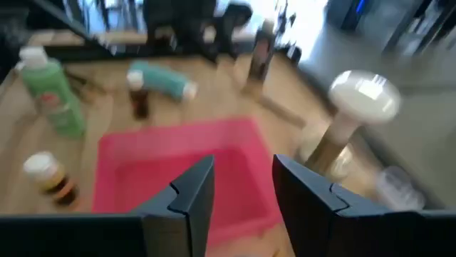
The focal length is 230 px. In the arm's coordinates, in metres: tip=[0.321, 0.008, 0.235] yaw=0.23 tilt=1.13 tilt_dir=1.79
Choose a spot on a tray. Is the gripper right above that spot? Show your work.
Tray: pixel (186, 160)
Where the gripper would land: below the image
Offset right in the image ≈ -0.075 m
Offset up in the image ≈ 0.186 m
Image right, in the arm's axes = (cos(yaw), sin(yaw)) = (cos(0.23), sin(0.23)) = (0.974, 0.228)
Image up, in the arm's axes = (-sin(yaw), cos(yaw)) = (-0.228, 0.974)
Move = offset right × image right + offset up × image up = -0.075 × (0.974, 0.228) + 0.186 × (-0.228, 0.974) = (-0.115, 0.164) m
New position = tip + move = (0.321, 0.008) + (-0.115, 0.164) = (0.206, 0.172) m
Distance to move = √((-0.115)² + 0.164²) = 0.200 m
Lined up (within 0.02 m)? 0.200 ≥ 0.02, so no
